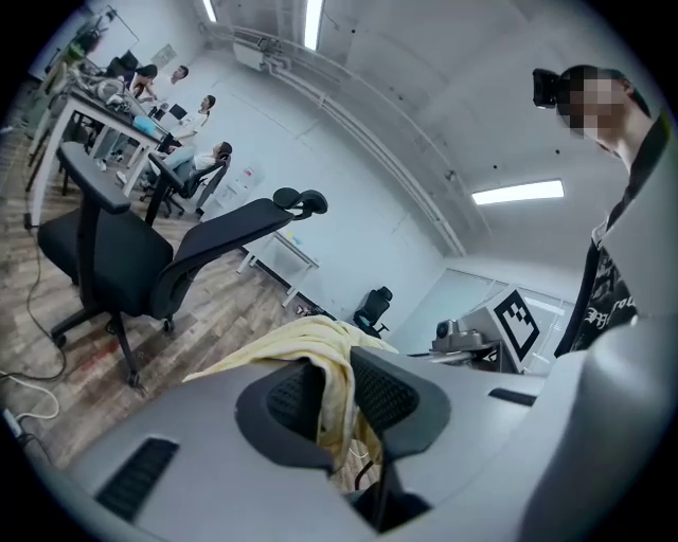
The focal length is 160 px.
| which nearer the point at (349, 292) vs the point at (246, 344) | The point at (246, 344) |
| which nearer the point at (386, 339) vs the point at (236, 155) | The point at (236, 155) |
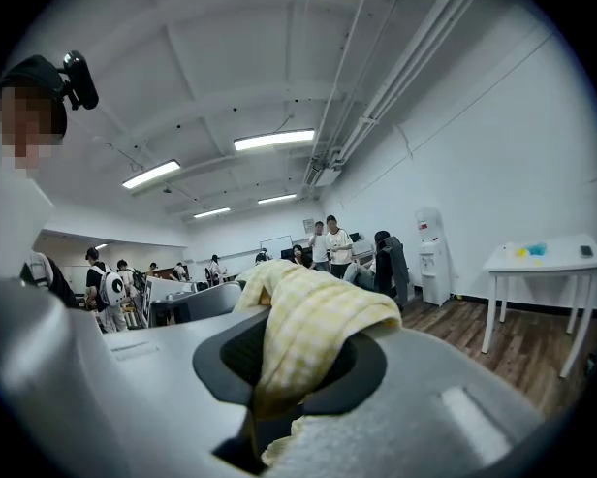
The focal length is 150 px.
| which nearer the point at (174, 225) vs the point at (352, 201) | The point at (352, 201) |
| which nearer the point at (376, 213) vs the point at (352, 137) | The point at (352, 137) |
